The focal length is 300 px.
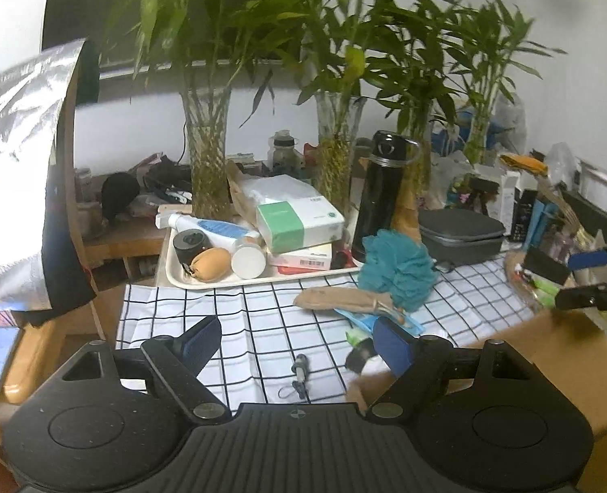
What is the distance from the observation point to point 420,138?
0.652m

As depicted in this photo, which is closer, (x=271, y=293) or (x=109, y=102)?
(x=271, y=293)

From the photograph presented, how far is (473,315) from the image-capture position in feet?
1.426

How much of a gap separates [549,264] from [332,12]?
69.9 cm

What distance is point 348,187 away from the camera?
63.0 cm

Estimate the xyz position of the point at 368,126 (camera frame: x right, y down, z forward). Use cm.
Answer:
(25.2, -46.6, 108.5)

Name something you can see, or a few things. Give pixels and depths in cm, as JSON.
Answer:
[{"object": "white tray", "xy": [179, 278], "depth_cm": 45.5}, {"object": "tissue pack", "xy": [296, 226], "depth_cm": 48.3}]

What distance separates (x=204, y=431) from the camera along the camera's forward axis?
5.1 centimetres

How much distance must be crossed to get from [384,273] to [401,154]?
19.7cm

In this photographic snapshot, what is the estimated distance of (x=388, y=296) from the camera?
1.291 ft

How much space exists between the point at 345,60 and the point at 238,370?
472mm

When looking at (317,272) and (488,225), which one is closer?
(317,272)

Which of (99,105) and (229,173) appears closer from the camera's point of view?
(229,173)

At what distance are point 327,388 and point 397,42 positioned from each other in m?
0.706

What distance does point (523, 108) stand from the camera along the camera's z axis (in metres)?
1.094

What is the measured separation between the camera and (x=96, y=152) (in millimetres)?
880

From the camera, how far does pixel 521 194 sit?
606mm

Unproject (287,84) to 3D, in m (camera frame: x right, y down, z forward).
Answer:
(-0.055, -0.596, 0.990)
